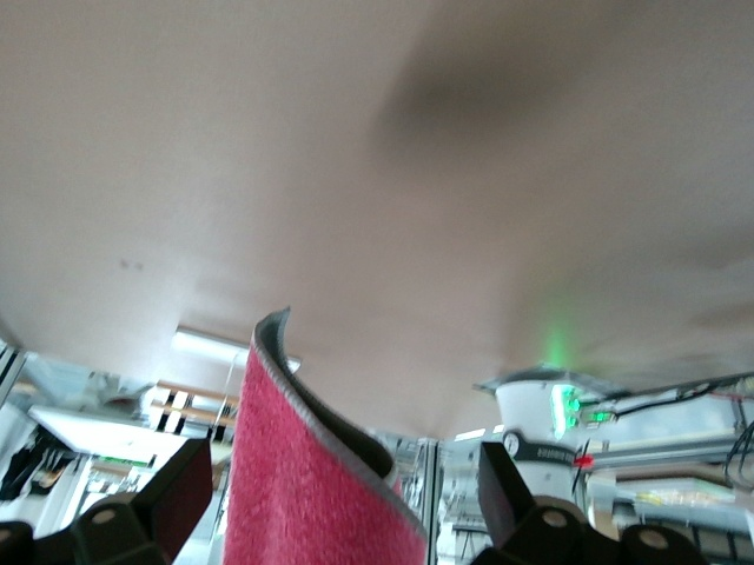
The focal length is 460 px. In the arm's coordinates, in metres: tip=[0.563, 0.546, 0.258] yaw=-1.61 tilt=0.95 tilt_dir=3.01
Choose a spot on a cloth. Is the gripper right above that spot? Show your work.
Cloth: pixel (295, 493)
Going straight down, the gripper lands at: (349, 450)
Gap right in the image ≈ -0.019 m
Gap up in the image ≈ -0.015 m
Image right, in the arm's axes = (cos(yaw), sin(yaw)) = (cos(-1.61), sin(-1.61)) = (-0.039, -0.999)
Image up, in the arm's axes = (-sin(yaw), cos(yaw)) = (0.999, -0.039)
Move = gap right × image right + gap up × image up = -0.019 × (-0.039, -0.999) + (-0.015) × (0.999, -0.039) = (-0.014, 0.020) m
Target = tip + move = (0.563, 0.546) + (-0.014, 0.020) = (0.549, 0.566) m
Distance to move = √((-0.014)² + 0.020²) = 0.024 m
Lined up (within 0.02 m)? 0.024 ≥ 0.02, so no
